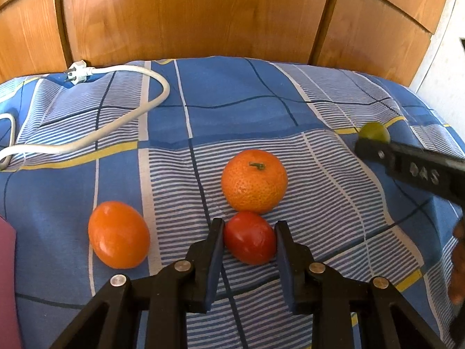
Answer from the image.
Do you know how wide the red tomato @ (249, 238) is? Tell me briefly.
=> 0.026 metres or so.
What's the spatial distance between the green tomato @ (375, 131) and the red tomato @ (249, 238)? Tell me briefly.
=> Roughly 0.152 metres in a straight line.
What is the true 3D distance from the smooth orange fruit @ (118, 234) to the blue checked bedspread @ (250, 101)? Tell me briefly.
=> Estimated: 0.165 metres.
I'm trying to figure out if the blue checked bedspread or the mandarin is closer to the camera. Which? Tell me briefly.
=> the mandarin
